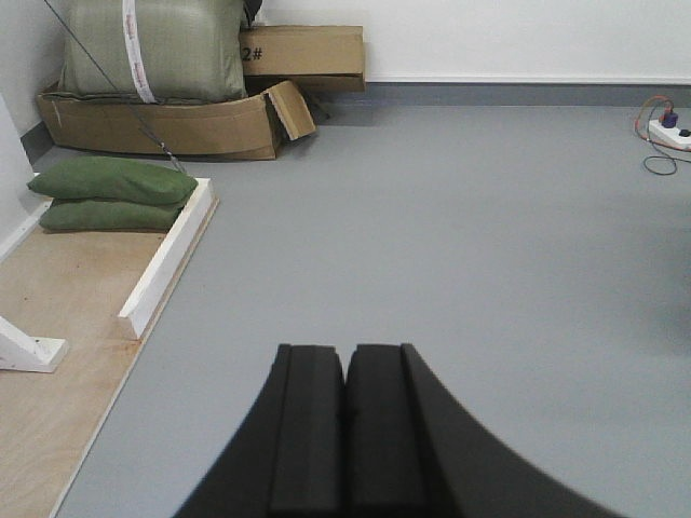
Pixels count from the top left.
Prompt: What's the distance from my viewpoint to the point at x=527, y=387? Use a full sentence.
Response: The distance between the lens and the point at x=527, y=387 is 1.21 metres.

Prompt: How far would I have to move to get from the point at x=574, y=303 to the point at x=273, y=355 in a straight line? Use a full sentence.
Response: distance from the point at x=574, y=303 to the point at x=273, y=355 is roughly 0.81 metres

Prompt: closest to cam between the point at x=141, y=471 and the point at x=92, y=363? Use a full sentence.
Response: Of the two, the point at x=141, y=471 and the point at x=92, y=363, the one nearest the camera is the point at x=141, y=471.

